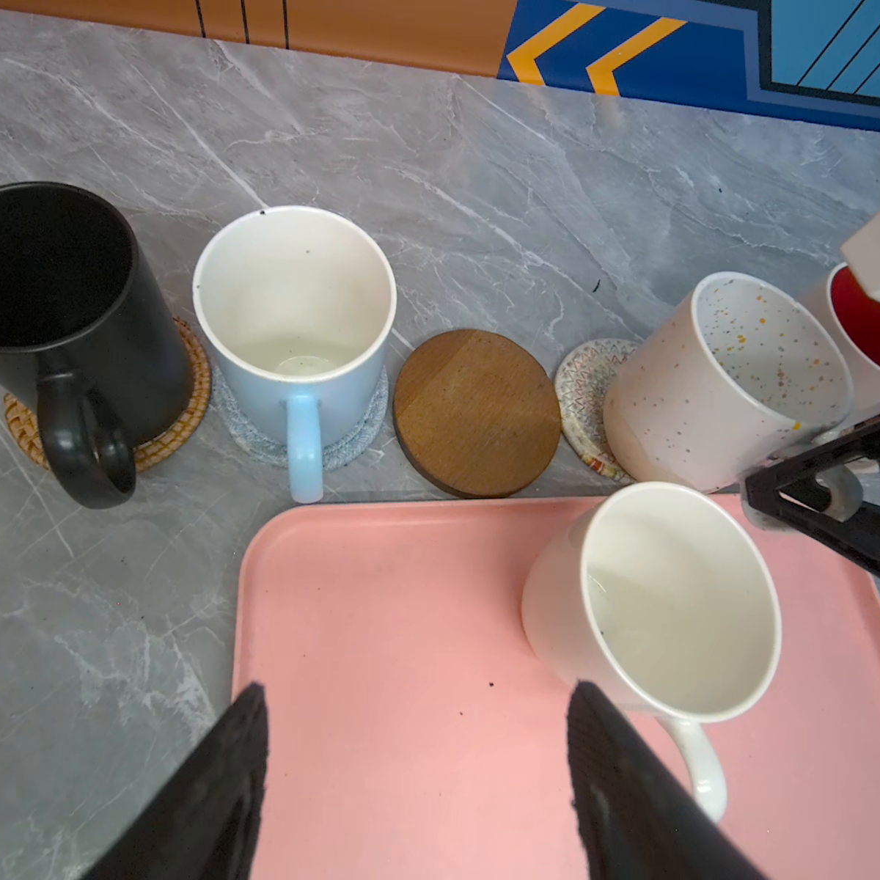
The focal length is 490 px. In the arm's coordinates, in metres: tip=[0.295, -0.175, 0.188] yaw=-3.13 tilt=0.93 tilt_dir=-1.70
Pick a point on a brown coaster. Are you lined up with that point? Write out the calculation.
Brown coaster: at (474, 392)
Going straight down, the gripper lands at: (352, 698)
Error right in the image ≈ 0.069 m
Error up in the image ≈ 0.163 m
Image right, in the arm's axes = (cos(yaw), sin(yaw)) = (cos(-3.13), sin(-3.13)) = (-1.000, -0.012)
Image up, in the arm's axes = (-sin(yaw), cos(yaw)) = (0.012, -1.000)
Move = error right × image right + error up × image up = 0.069 × (-1.000, -0.012) + 0.163 × (0.012, -1.000) = (-0.067, -0.164) m
Goal = tip + move = (0.295, -0.175) + (-0.067, -0.164) = (0.228, -0.339) m
Distance to move = √((-0.067)² + (-0.164)²) = 0.177 m
Lined up (within 0.02 m)? 0.177 ≥ 0.02, so no
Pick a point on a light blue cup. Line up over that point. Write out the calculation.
Light blue cup: at (294, 276)
Going straight down, the gripper lands at: (352, 698)
Error right in the image ≈ -0.043 m
Error up in the image ≈ 0.181 m
Image right, in the arm's axes = (cos(yaw), sin(yaw)) = (cos(-3.13), sin(-3.13)) = (-1.000, -0.012)
Image up, in the arm's axes = (-sin(yaw), cos(yaw)) = (0.012, -1.000)
Move = error right × image right + error up × image up = -0.043 × (-1.000, -0.012) + 0.181 × (0.012, -1.000) = (0.045, -0.180) m
Goal = tip + move = (0.295, -0.175) + (0.045, -0.180) = (0.340, -0.355) m
Distance to move = √(0.045² + (-0.180)²) = 0.186 m
Lined up to begin with (within 0.02 m)? 0.186 ≥ 0.02, so no
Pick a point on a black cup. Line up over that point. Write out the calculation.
Black cup: at (35, 288)
Going straight down, the gripper lands at: (352, 698)
Error right in the image ≈ -0.167 m
Error up in the image ≈ 0.173 m
Image right, in the arm's axes = (cos(yaw), sin(yaw)) = (cos(-3.13), sin(-3.13)) = (-1.000, -0.012)
Image up, in the arm's axes = (-sin(yaw), cos(yaw)) = (0.012, -1.000)
Move = error right × image right + error up × image up = -0.167 × (-1.000, -0.012) + 0.173 × (0.012, -1.000) = (0.169, -0.171) m
Goal = tip + move = (0.295, -0.175) + (0.169, -0.171) = (0.464, -0.346) m
Distance to move = √(0.169² + (-0.171)²) = 0.240 m
Lined up to begin with (within 0.02 m)? 0.240 ≥ 0.02, so no
